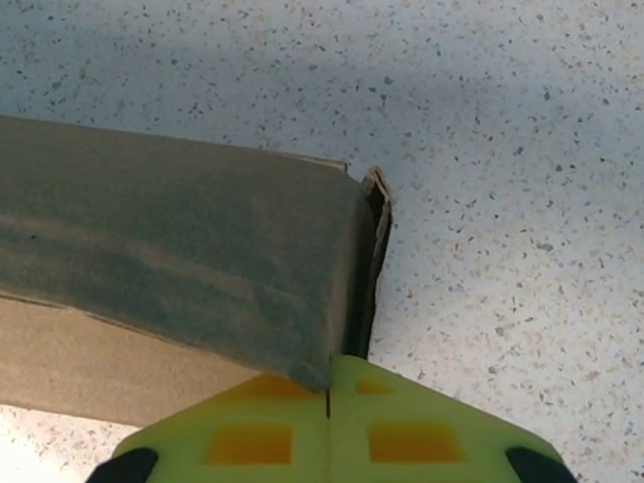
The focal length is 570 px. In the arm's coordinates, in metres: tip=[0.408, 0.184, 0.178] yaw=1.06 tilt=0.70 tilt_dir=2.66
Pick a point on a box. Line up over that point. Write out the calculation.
Box: at (68, 269)
Where the gripper would land: (338, 344)
Gap right in the picture ≈ -0.040 m
Gap up in the picture ≈ 0.019 m
Picture right, in the arm's axes = (cos(yaw), sin(yaw)) = (cos(1.06), sin(1.06)) = (0.489, 0.872)
Picture up, in the arm's axes = (-sin(yaw), cos(yaw)) = (-0.872, 0.489)
Move = gap right × picture right + gap up × picture up = -0.040 × (0.489, 0.872) + 0.019 × (-0.872, 0.489) = (-0.036, -0.026) m
New position = tip + move = (0.408, 0.184) + (-0.036, -0.026) = (0.372, 0.158) m
Distance to move = √((-0.036)² + (-0.026)²) = 0.044 m
Lined up already (within 0.02 m)? 0.044 ≥ 0.02, so no
